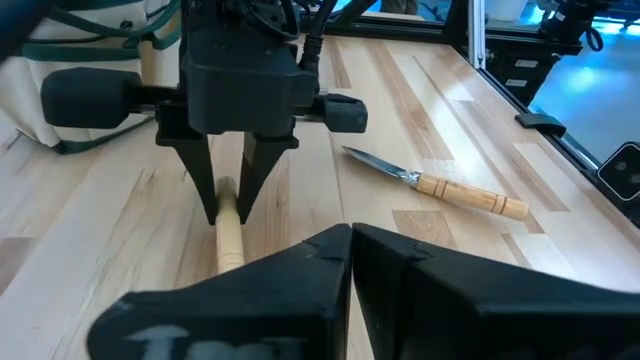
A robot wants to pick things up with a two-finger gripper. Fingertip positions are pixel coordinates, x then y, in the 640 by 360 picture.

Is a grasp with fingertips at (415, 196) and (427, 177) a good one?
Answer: Yes

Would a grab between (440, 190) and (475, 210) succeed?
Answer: No

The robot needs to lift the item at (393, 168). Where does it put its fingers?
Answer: [[453, 222], [458, 180]]

